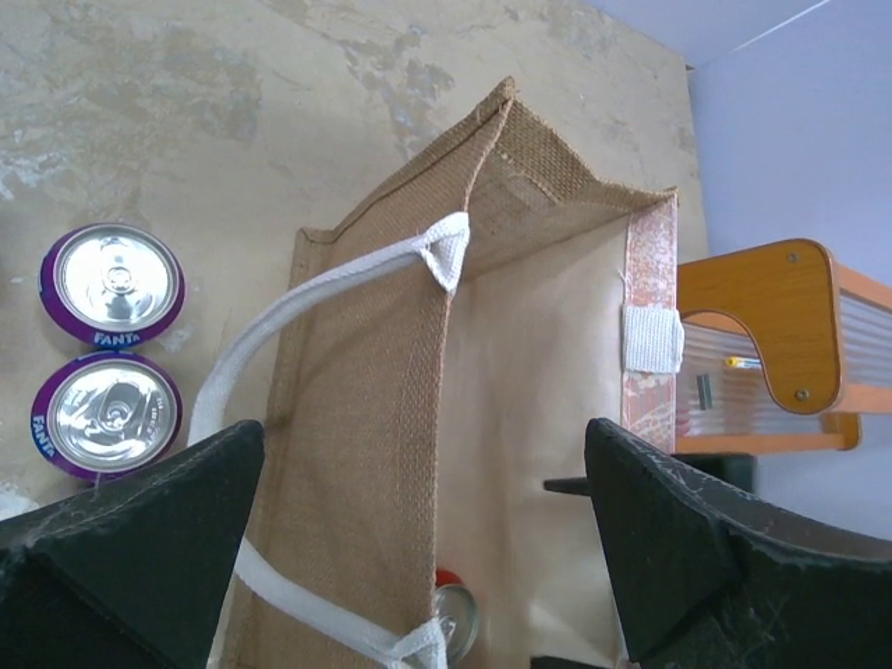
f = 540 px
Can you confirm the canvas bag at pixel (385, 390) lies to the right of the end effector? No.
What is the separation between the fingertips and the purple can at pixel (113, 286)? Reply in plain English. The gap between the jaw tips and the purple can at pixel (113, 286) is about 20.3 centimeters.
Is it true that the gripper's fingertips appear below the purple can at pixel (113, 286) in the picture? Yes.
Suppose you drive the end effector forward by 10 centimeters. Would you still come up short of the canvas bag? No.
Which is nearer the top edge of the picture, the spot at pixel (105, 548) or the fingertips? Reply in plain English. The fingertips are closer to the top edge than the spot at pixel (105, 548).
